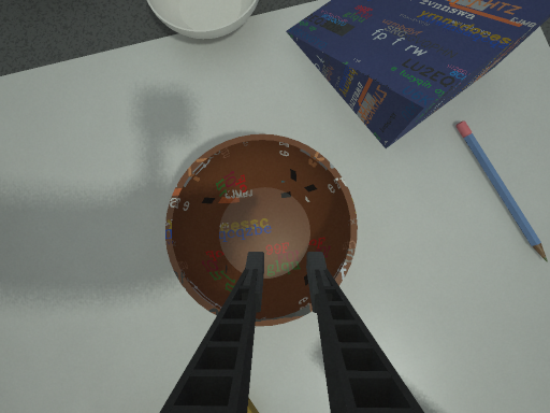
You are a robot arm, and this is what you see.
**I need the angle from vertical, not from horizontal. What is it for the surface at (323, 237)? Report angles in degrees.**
36

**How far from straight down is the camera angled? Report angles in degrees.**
10

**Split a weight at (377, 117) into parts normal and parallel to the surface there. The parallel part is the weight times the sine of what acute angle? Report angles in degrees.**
90

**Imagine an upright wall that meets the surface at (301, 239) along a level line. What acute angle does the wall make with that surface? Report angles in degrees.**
90

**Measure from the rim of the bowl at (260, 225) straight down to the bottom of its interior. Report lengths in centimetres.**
4.7

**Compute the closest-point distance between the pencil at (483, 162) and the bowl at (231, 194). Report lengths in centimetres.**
12.5

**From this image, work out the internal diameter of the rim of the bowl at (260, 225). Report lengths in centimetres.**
11.4

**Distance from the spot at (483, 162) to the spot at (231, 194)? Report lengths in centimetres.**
20.2

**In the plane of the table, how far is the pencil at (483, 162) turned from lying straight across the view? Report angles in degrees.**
64

